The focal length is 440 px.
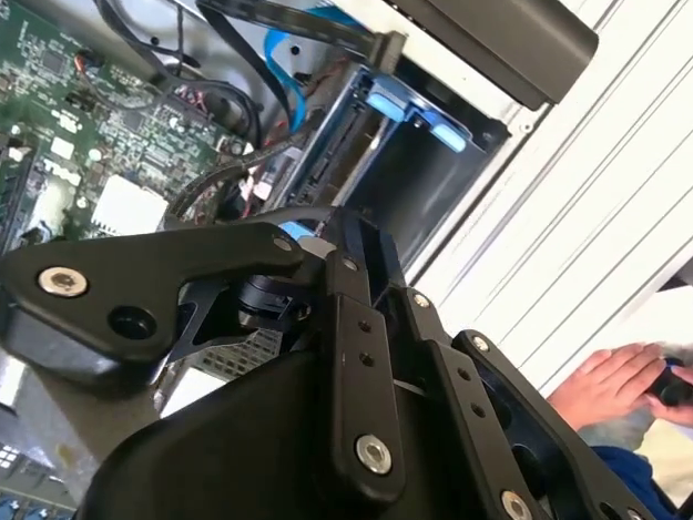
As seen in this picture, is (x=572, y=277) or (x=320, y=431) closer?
(x=320, y=431)

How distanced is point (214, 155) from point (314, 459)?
295mm

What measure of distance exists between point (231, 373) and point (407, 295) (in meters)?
0.152

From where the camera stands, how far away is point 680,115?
34.0 cm

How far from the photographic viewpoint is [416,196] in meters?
0.253

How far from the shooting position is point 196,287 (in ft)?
0.298

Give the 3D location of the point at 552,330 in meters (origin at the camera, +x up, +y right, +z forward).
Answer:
(-0.069, 0.201, 0.428)

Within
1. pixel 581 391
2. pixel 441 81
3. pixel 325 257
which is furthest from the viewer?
pixel 581 391

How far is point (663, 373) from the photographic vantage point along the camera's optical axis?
0.581 m

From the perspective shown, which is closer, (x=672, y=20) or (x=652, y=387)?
(x=672, y=20)

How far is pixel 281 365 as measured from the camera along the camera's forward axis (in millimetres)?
84

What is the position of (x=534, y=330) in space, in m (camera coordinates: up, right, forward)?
(-0.069, 0.184, 0.427)

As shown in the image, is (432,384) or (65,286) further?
(432,384)

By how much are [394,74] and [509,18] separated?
4.7cm

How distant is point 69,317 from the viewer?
0.211 ft

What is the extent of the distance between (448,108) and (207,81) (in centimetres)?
18.6

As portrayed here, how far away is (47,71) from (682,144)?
480mm

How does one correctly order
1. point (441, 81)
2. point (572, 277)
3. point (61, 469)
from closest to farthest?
point (61, 469), point (441, 81), point (572, 277)

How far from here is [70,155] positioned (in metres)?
0.321

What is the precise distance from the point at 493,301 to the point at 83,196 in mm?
359

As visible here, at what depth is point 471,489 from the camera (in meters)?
0.069

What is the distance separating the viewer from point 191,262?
0.089 meters

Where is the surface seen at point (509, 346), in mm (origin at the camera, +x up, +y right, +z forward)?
(-85, 161, 434)
